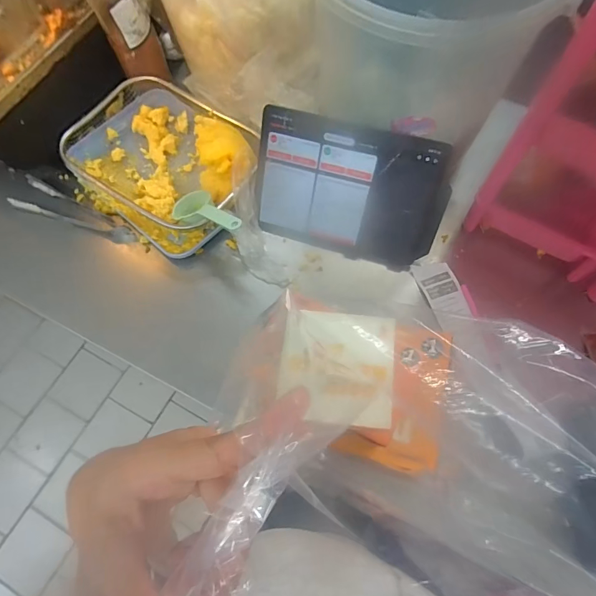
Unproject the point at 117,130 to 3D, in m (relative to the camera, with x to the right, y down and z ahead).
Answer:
(-0.297, -0.274, 0.659)

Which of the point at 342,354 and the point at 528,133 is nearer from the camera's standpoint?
the point at 342,354

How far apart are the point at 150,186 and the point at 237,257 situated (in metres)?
0.178

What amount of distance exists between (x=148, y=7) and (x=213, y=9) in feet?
0.506

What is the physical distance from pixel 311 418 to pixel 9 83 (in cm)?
60.2

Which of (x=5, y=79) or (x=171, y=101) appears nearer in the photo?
(x=5, y=79)

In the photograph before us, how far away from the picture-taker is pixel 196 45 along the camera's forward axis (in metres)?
0.615

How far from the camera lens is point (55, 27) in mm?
579

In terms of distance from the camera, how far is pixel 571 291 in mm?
546

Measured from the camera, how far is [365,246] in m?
0.571

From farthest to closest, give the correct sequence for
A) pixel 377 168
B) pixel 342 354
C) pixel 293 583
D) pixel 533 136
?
pixel 377 168, pixel 533 136, pixel 342 354, pixel 293 583

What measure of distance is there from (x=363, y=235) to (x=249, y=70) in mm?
298

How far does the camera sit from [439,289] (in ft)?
1.790

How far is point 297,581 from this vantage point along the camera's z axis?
0.659 feet

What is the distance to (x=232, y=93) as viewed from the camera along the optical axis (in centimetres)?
59.3

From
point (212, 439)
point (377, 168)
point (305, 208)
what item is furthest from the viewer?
point (305, 208)

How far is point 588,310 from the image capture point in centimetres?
52.2

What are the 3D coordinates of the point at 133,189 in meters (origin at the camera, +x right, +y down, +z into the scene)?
(-0.256, -0.167, 0.614)

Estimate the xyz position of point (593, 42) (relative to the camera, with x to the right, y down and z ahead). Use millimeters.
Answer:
(258, -222, 347)

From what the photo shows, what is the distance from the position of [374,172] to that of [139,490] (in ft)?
1.551

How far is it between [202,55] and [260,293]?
381mm

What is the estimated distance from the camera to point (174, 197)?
0.600m

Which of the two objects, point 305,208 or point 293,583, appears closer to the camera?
point 293,583
